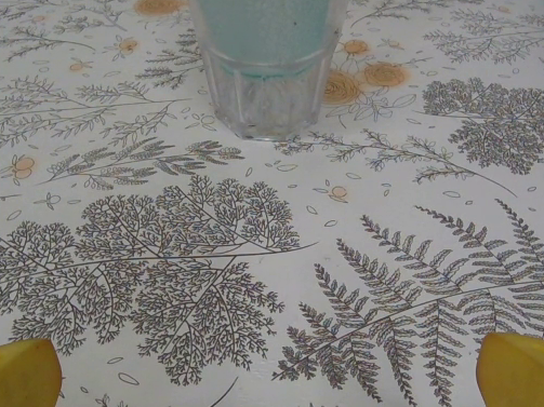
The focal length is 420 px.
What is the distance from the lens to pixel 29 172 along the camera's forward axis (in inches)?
9.03

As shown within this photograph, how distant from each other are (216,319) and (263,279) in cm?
2.7

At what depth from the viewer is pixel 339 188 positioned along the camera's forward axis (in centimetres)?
22.4

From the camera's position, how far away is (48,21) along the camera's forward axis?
339 millimetres

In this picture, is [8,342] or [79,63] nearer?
[8,342]

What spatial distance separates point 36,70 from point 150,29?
0.301 feet

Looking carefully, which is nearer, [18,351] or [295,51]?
[18,351]

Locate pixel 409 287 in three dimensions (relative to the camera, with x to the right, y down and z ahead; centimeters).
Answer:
(6.0, 3.7, 18.7)

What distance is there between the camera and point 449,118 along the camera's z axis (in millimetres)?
264

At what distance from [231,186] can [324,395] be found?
112 mm

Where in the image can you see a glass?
(266, 36)

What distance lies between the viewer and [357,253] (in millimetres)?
198

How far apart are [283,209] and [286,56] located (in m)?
0.076

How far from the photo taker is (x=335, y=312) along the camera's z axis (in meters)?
0.179

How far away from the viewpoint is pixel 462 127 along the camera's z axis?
0.258 meters

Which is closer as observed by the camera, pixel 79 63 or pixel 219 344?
pixel 219 344

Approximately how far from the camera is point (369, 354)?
168 mm

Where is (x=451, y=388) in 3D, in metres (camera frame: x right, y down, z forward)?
(0.068, 0.070, 0.160)
